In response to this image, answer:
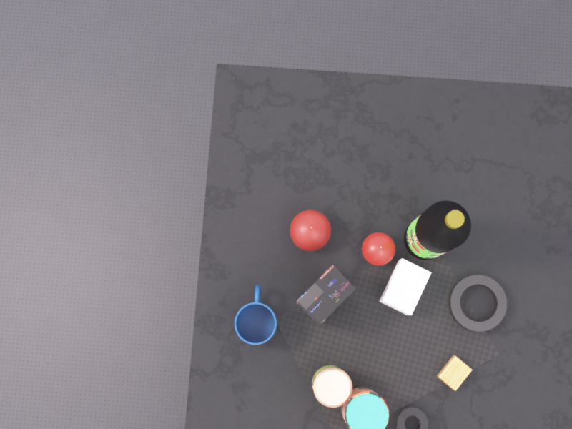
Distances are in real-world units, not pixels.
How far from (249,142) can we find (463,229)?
0.521 m

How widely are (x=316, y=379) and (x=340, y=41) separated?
1.182 m

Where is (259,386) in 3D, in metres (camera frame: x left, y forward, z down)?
(0.053, 1.587, 0.350)

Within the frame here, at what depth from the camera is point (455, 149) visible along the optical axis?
165.3 centimetres

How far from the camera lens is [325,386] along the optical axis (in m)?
1.478

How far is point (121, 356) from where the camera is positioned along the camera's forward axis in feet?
7.202

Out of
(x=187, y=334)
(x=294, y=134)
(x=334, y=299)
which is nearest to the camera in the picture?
(x=334, y=299)

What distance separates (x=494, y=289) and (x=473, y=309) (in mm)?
60

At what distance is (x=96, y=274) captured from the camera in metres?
2.229

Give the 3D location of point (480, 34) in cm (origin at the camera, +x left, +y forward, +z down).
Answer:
(-57.7, 231.9, -53.5)

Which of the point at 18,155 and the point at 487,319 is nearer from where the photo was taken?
the point at 487,319

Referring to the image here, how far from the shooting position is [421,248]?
1.491 meters

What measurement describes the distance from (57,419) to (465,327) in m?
1.210

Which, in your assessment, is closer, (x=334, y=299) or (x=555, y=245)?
(x=334, y=299)

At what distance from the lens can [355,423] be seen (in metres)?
1.447

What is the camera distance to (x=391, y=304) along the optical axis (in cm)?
155.2

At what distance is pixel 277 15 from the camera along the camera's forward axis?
91.87 inches
